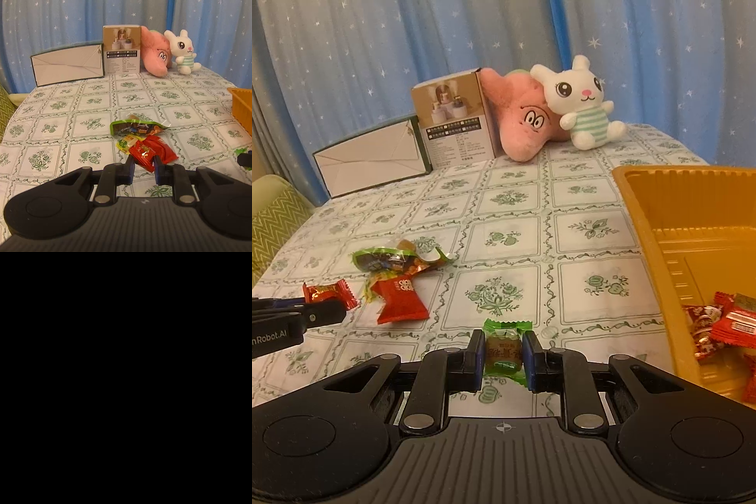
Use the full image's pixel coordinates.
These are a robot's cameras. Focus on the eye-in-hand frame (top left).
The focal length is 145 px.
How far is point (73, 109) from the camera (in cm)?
32.2
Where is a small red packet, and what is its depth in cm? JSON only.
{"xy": [143, 155], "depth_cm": 14.0}
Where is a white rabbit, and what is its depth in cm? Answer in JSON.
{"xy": [184, 52], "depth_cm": 49.2}
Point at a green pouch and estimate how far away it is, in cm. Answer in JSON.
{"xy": [137, 127], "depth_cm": 25.4}
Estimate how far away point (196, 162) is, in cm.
22.6
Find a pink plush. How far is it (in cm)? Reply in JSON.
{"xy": [154, 56], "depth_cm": 49.6}
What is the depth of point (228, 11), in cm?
55.3
